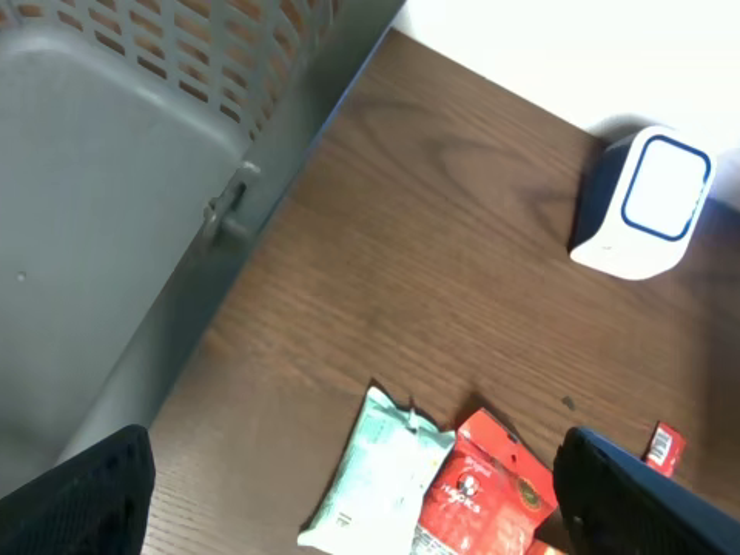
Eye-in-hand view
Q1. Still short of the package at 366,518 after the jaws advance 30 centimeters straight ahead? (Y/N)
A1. N.

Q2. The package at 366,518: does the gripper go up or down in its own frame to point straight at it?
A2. Down.

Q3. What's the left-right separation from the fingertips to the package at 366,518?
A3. Right: 1.2 centimeters.

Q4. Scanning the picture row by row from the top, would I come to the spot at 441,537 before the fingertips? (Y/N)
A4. N.

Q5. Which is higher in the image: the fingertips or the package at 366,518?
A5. The fingertips.

